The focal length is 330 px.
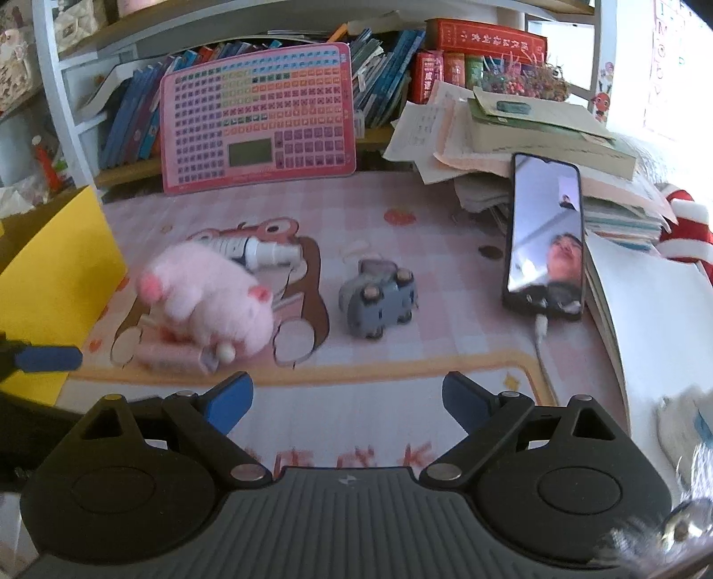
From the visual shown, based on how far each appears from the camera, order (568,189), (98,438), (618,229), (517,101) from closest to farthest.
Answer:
1. (98,438)
2. (568,189)
3. (618,229)
4. (517,101)

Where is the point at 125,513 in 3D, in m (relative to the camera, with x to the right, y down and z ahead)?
(-0.037, 0.036, 0.039)

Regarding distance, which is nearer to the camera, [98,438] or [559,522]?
[559,522]

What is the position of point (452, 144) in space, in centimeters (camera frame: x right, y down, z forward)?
(12.0, -16.9, 32.7)

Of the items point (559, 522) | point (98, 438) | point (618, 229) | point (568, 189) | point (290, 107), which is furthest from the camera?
point (290, 107)

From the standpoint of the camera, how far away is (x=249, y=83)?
41.0 centimetres

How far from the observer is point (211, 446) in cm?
6.4

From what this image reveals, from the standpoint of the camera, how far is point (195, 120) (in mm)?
429

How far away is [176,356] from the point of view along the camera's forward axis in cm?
21.7

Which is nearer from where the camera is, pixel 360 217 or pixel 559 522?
pixel 559 522

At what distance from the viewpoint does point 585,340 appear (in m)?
0.228

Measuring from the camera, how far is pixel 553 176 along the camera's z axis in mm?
257

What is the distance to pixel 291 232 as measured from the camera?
1.184 feet

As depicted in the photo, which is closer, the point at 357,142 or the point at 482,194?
the point at 482,194

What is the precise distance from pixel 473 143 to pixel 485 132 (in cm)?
2.0

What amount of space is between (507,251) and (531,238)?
0.026 meters

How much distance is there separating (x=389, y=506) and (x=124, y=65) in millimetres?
686

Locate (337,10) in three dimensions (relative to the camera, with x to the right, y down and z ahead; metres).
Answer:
(-0.012, -0.558, 0.472)

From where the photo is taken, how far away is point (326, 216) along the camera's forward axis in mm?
382

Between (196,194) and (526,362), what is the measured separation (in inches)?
18.97

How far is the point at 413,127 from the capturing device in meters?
0.382

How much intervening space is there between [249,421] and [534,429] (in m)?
0.177

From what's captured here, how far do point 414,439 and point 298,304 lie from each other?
14.6 centimetres
